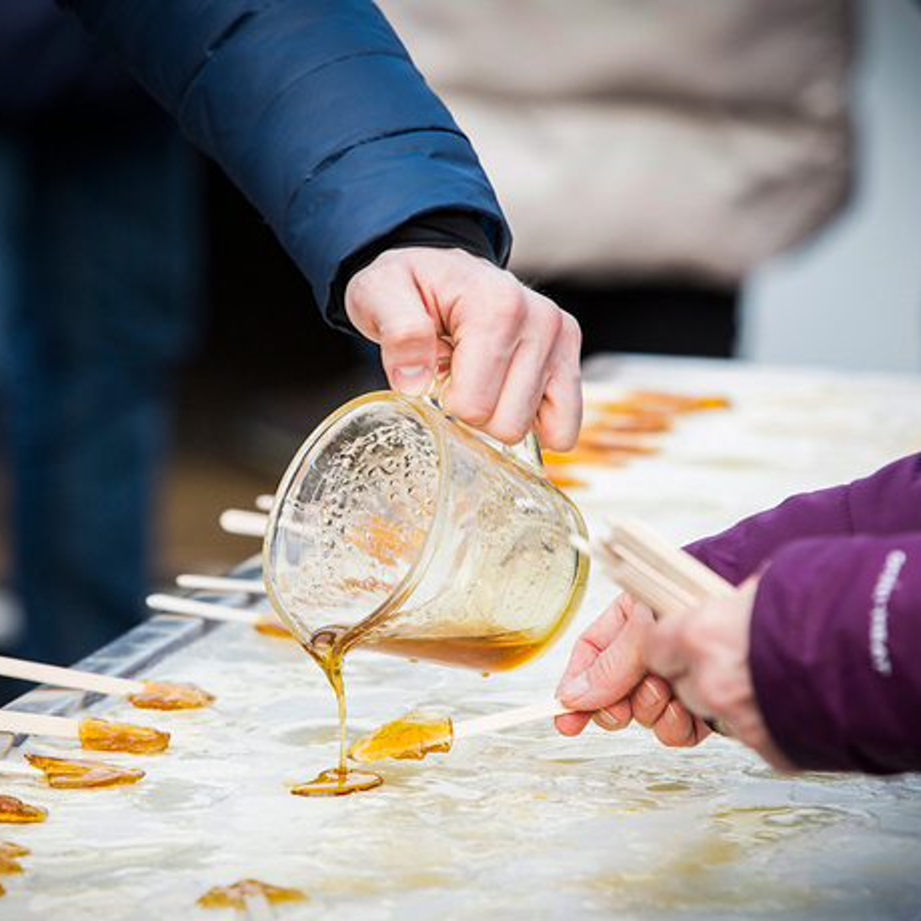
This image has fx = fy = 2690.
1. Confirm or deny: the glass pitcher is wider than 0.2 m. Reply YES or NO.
NO
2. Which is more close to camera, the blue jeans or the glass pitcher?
the glass pitcher
